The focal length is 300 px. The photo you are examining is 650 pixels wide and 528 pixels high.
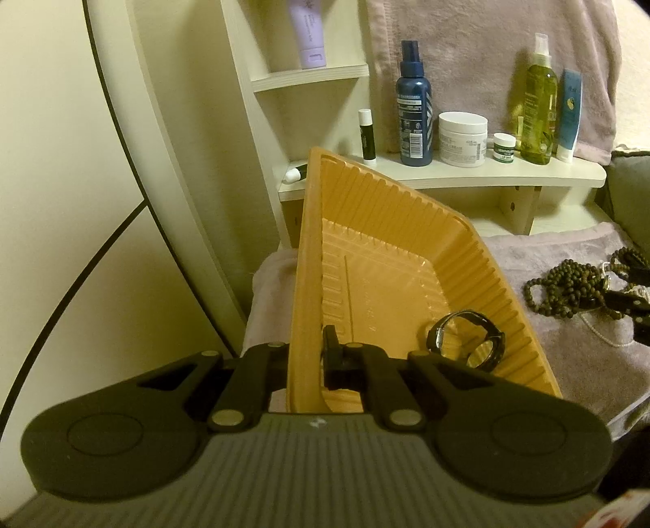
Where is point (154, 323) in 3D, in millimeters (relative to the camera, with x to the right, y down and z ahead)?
(-243, 97, 397)

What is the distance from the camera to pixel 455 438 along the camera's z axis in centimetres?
4.9

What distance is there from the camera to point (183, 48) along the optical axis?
11.51 inches

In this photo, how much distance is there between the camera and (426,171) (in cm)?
32.6

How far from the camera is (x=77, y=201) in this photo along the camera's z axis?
26.2 centimetres

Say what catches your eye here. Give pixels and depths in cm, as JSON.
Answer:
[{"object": "black watch", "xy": [467, 339], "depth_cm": 24.5}, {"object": "tilted orange tray", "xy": [390, 228], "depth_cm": 32.0}]

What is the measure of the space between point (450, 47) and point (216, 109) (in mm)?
312

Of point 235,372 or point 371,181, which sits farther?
point 371,181

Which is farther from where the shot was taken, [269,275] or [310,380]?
[269,275]

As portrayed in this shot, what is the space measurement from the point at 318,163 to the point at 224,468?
0.245 meters

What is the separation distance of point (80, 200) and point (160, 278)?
7.28 inches

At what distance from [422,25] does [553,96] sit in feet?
0.620

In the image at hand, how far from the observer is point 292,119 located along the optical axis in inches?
14.38

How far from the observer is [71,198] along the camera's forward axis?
252 millimetres

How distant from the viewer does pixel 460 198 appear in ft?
1.362

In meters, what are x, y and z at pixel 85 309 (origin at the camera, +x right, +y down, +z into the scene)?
(-0.266, 0.059, 0.267)

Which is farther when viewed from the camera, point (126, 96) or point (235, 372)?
point (126, 96)

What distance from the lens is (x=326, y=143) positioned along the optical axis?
386 millimetres
